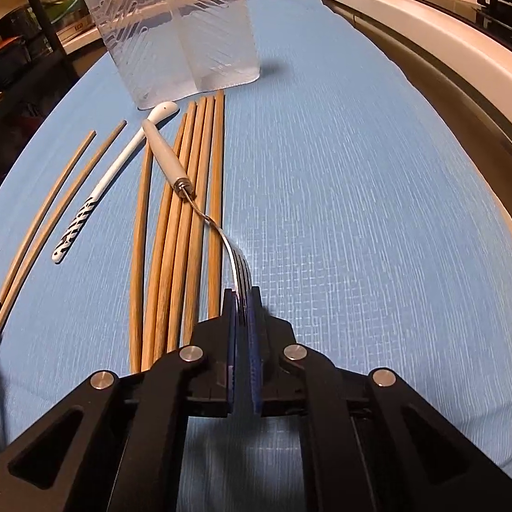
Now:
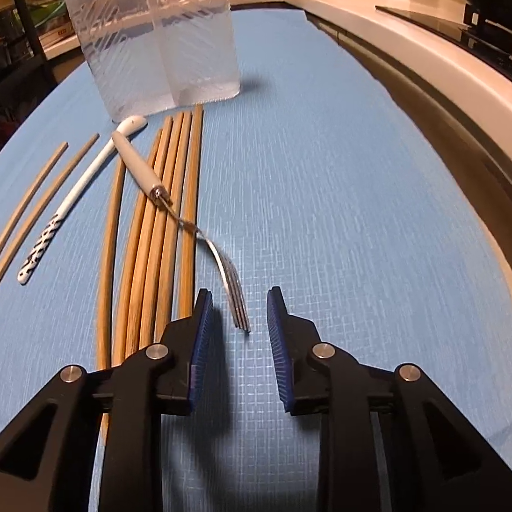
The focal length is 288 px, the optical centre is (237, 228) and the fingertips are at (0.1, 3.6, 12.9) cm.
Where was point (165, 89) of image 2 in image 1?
[187, 76]
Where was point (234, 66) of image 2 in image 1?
[253, 51]
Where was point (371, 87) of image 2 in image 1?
[386, 67]
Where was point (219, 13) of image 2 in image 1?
[234, 1]
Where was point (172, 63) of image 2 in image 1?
[192, 51]
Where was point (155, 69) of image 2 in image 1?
[176, 57]
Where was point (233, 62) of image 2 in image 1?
[251, 48]
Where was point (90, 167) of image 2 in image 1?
[123, 152]
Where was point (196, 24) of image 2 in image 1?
[212, 13]
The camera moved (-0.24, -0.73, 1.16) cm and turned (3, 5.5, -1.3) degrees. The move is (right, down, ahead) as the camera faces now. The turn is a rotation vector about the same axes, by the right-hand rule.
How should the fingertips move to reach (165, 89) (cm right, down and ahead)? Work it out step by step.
Match in image 1: (187, 76)
Lens distortion: too large to triangulate
Estimated depth ≈ 25.3 cm
Right of the camera ≈ -7.1 cm
Down from the camera ≈ -13.6 cm
From the fingertips = (right, down, depth) - fingertips = (-7.1, -13.6, 25.3) - (0.1, 3.6, 12.9) = (-7.2, -17.2, 12.4) cm
If I closed now, would that point be between the fingertips? no
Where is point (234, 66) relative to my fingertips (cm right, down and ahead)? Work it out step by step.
Match in image 1: (253, 51)
Lens distortion: too large to triangulate
Estimated depth ≈ 24.4 cm
Right of the camera ≈ -0.3 cm
Down from the camera ≈ -15.5 cm
From the fingertips = (right, down, depth) - fingertips = (-0.3, -15.5, 24.4) - (0.1, 3.6, 12.9) = (-0.4, -19.1, 11.5) cm
If I closed now, would that point be between the fingertips? no
